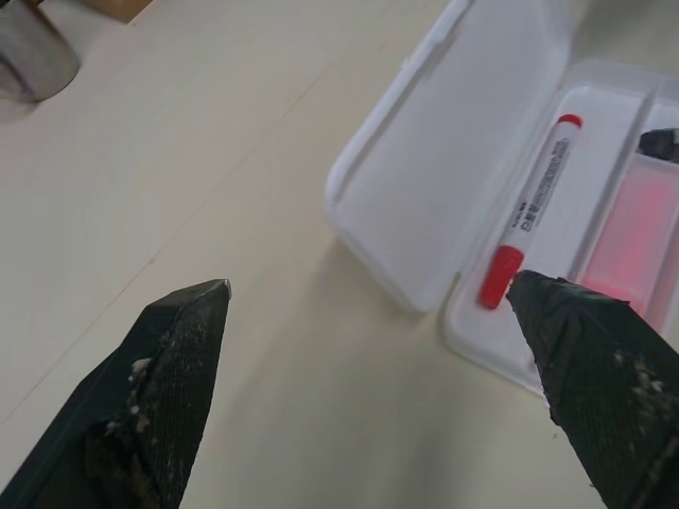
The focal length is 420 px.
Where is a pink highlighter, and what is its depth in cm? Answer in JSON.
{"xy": [626, 264], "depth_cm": 19.5}
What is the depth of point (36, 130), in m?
0.36
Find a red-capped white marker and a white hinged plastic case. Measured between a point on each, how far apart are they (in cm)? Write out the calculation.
Red-capped white marker: pixel (536, 195), depth ≈ 21.9 cm
White hinged plastic case: pixel (425, 185), depth ≈ 18.9 cm
Offset in the image plane ≈ 6.4 cm
Depth offset = 21.9 - 18.9 = 3.0 cm
Straight-line distance = sqrt(offset in the image plane^2 + depth offset^2) = sqrt(6.4^2 + 3.0^2) = 7.1 cm
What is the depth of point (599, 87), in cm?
25.4
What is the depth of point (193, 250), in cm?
26.6
